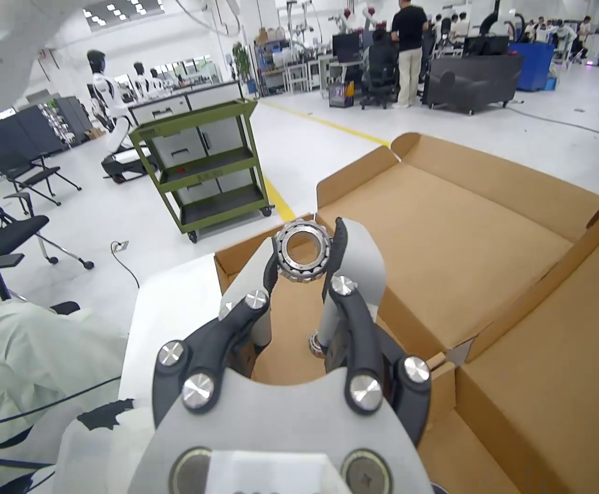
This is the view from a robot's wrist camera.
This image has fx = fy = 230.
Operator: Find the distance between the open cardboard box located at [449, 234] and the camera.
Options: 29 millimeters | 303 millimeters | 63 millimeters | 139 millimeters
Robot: 303 millimeters
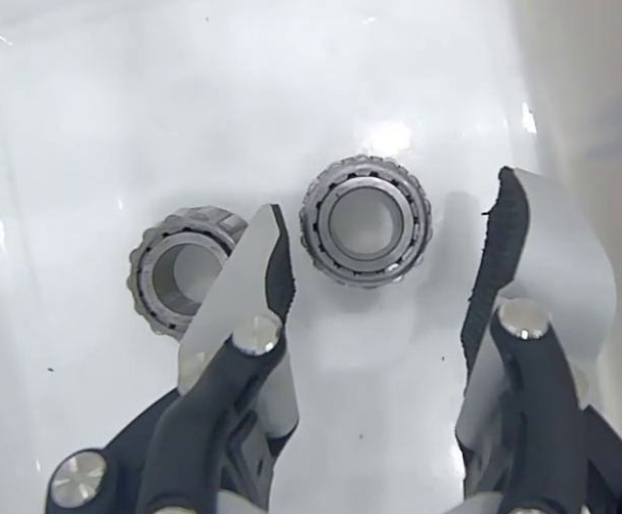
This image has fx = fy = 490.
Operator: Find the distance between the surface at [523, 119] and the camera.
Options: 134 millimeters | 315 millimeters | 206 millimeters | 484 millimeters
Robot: 134 millimeters
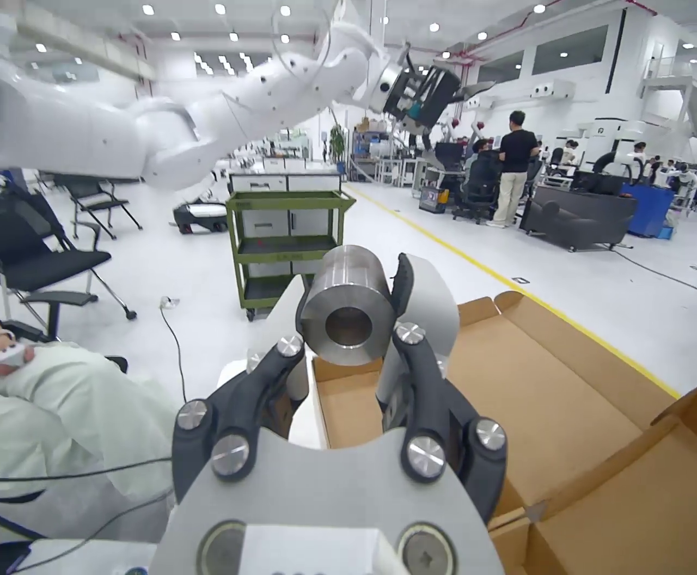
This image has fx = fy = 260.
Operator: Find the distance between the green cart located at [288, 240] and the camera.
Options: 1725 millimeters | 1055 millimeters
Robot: 1725 millimeters
